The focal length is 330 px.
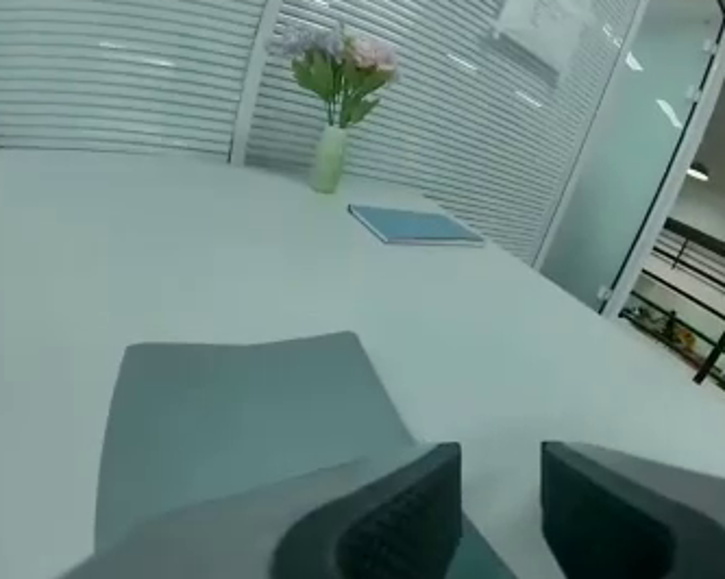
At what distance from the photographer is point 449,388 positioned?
230 millimetres

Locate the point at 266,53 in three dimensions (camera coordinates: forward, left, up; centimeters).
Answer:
(63.2, 23.5, 48.0)

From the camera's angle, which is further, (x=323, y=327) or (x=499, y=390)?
(x=323, y=327)

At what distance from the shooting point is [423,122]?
80.4cm

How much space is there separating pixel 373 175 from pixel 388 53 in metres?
0.339

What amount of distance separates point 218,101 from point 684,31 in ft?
6.688

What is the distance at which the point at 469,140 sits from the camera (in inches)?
33.72

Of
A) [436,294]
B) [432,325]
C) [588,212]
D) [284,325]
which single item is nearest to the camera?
[284,325]

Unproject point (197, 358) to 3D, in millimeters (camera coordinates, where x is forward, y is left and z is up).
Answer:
(213, 106, -42)

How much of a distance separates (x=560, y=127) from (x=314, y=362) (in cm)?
113.2

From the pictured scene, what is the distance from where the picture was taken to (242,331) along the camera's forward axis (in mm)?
257

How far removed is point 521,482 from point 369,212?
0.493 metres

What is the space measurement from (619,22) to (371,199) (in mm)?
1128

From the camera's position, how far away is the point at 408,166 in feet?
2.813

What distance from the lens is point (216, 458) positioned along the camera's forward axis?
15.3 cm

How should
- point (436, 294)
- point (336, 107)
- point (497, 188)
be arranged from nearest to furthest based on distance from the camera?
point (436, 294) → point (336, 107) → point (497, 188)

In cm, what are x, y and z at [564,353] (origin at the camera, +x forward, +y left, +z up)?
(28.6, -20.1, -7.0)

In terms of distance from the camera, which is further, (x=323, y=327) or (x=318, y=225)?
(x=318, y=225)

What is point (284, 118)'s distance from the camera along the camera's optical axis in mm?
728

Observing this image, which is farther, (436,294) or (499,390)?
(436,294)

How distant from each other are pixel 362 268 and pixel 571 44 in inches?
40.71

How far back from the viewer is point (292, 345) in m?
0.241

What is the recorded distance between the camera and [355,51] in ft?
1.625
